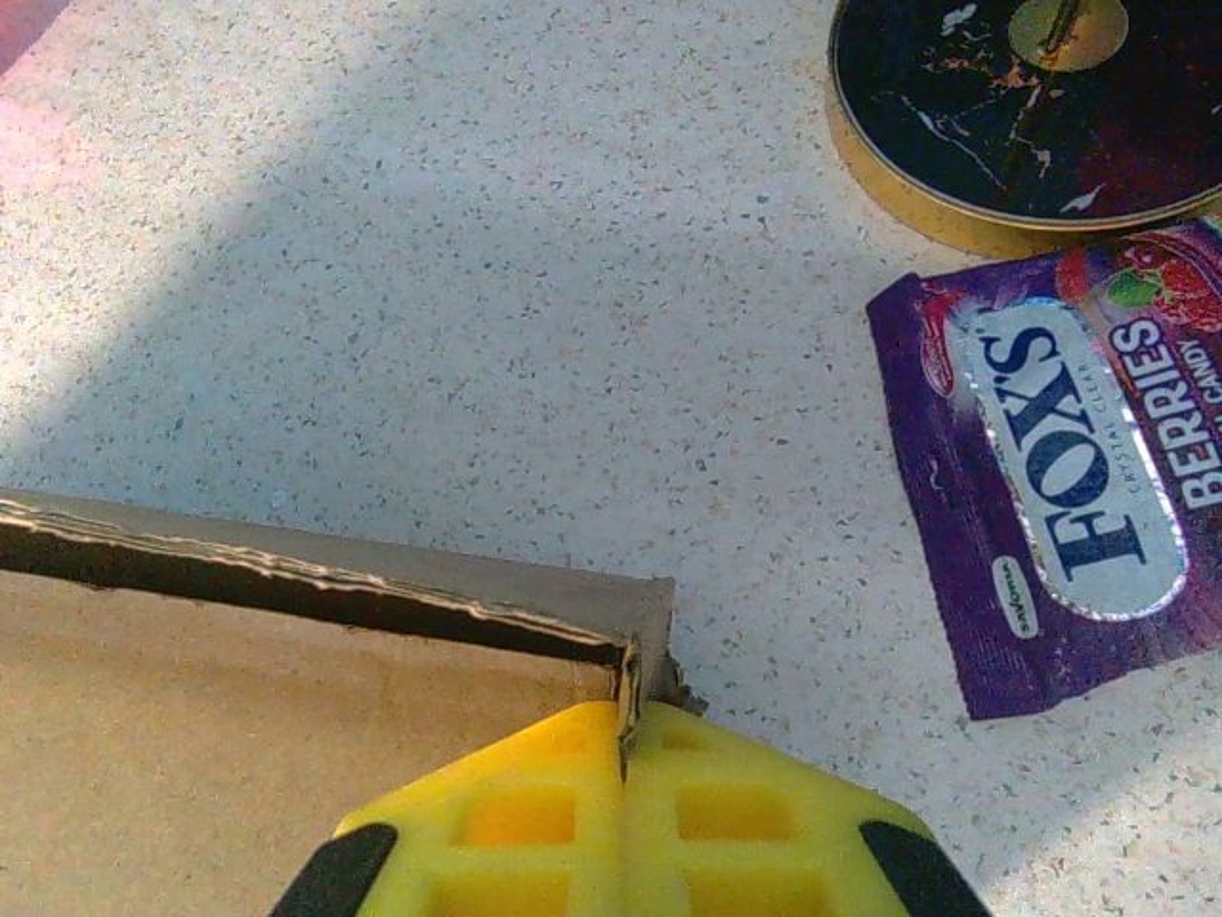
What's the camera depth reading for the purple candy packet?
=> Roughly 0.207 m.
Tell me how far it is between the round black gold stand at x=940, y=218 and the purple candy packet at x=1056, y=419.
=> Roughly 0.083 m.
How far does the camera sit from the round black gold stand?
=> Roughly 0.249 m.
